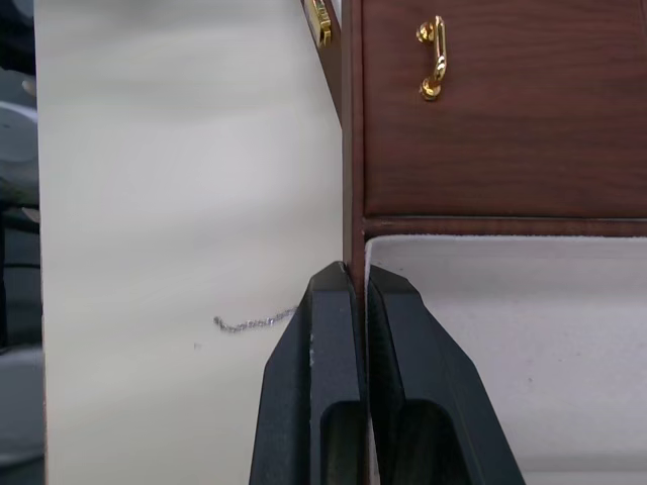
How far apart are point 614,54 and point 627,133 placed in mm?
21

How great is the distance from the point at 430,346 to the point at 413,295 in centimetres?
1.4

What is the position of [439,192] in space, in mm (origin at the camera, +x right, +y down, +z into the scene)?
(26, -11, 89)

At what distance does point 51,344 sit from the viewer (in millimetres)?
204

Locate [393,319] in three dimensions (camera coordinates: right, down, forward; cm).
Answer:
(1.3, 1.4, 7.2)

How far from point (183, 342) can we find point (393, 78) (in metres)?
0.172

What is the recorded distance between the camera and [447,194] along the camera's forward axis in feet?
0.292

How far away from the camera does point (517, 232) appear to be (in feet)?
0.284

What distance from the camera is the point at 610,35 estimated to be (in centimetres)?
10.0

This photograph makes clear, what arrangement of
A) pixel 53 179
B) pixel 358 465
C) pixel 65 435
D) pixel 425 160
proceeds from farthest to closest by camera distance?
1. pixel 53 179
2. pixel 65 435
3. pixel 425 160
4. pixel 358 465

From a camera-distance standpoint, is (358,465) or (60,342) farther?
(60,342)

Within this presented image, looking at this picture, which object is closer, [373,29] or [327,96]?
[373,29]

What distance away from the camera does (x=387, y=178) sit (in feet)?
0.289

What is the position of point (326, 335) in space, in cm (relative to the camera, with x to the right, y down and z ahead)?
(0.0, 1.6, 6.7)

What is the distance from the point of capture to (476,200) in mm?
90

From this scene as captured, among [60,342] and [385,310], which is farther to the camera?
[60,342]

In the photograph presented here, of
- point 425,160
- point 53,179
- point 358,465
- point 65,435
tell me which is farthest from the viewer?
point 53,179

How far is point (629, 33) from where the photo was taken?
0.101 meters

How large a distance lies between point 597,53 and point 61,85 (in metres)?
0.280

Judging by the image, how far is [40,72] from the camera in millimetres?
246

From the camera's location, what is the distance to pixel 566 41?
3.91 inches

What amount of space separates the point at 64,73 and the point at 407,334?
281mm
